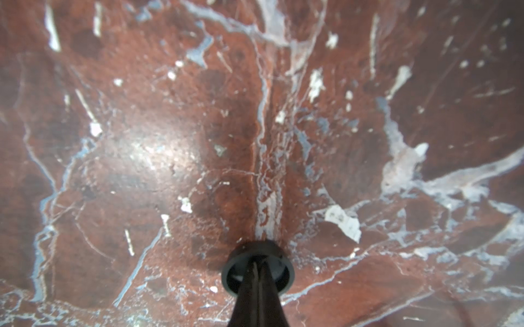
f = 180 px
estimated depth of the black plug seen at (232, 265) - 9 cm
